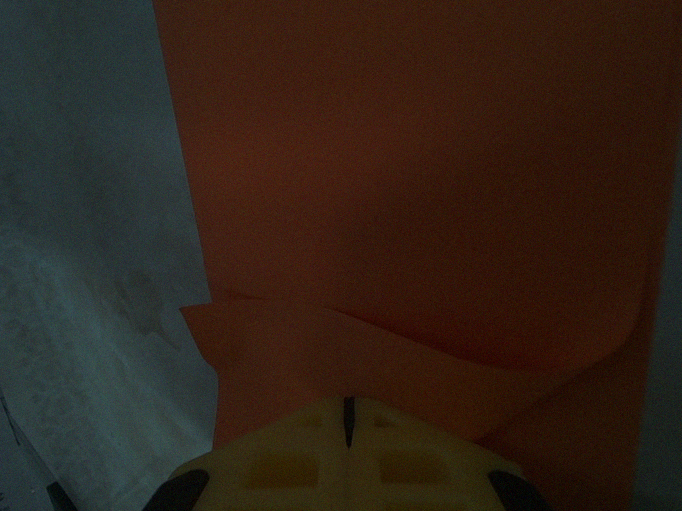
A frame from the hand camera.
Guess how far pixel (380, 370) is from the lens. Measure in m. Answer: 0.085
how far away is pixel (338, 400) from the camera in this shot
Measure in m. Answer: 0.088
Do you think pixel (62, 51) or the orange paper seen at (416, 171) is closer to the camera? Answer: orange paper seen at (416, 171)
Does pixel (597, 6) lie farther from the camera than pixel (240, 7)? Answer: no
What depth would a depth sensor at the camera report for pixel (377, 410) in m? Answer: 0.083
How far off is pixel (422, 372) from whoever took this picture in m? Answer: 0.078
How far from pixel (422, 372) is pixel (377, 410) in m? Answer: 0.012
